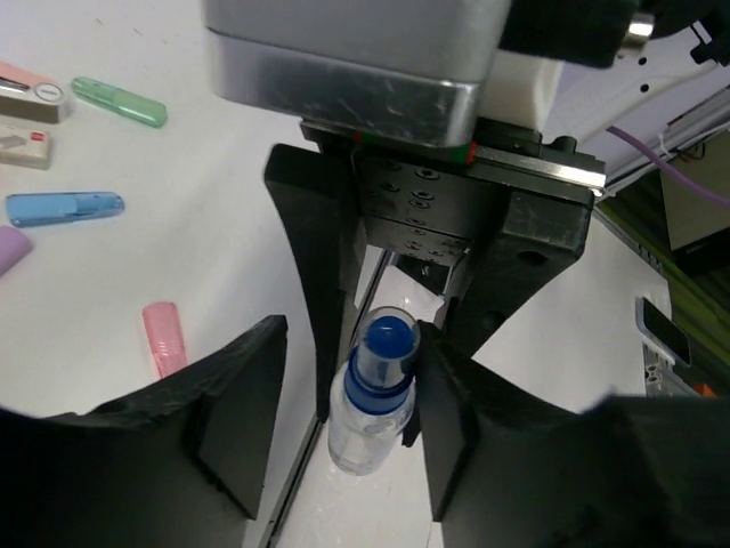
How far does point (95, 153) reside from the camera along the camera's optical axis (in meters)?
0.418

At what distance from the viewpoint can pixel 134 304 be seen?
0.384m

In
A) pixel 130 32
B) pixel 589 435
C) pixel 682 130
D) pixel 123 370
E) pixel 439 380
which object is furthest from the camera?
pixel 682 130

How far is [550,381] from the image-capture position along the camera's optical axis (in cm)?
62.1

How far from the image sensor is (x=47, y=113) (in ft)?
1.298

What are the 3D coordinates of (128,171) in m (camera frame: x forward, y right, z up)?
(0.428, -0.228, 0.102)

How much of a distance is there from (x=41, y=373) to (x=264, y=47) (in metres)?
0.367

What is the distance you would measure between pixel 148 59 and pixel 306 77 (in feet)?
1.746

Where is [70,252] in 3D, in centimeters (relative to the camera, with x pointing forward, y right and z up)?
(37.3, -24.8, 2.1)

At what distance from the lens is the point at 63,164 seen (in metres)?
0.399

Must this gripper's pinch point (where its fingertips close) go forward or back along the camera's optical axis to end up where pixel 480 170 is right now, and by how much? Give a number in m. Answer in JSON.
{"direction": "back", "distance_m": 0.039}

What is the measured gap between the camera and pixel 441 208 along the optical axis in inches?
5.31

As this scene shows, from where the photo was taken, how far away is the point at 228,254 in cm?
44.9

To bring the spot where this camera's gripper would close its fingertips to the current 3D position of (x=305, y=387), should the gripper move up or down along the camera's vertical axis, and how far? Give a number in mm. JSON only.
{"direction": "down", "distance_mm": 89}

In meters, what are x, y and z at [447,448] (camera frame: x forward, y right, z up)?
(0.084, 0.015, -0.032)

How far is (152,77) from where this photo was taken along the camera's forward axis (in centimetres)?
48.4

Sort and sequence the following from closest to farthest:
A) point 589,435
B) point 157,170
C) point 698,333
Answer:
point 589,435
point 157,170
point 698,333

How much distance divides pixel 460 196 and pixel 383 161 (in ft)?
0.079

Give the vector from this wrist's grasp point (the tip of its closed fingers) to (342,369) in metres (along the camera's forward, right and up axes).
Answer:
(0.008, -0.002, -0.015)

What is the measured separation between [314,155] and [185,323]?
13.01 inches

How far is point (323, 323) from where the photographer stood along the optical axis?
158 millimetres

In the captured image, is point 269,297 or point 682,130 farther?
point 682,130

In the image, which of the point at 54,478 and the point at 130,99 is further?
the point at 130,99

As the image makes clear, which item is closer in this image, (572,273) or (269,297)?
(269,297)

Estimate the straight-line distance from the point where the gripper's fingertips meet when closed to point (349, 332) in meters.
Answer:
0.020

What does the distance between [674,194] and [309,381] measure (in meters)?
3.453

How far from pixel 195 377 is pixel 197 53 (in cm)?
55.0
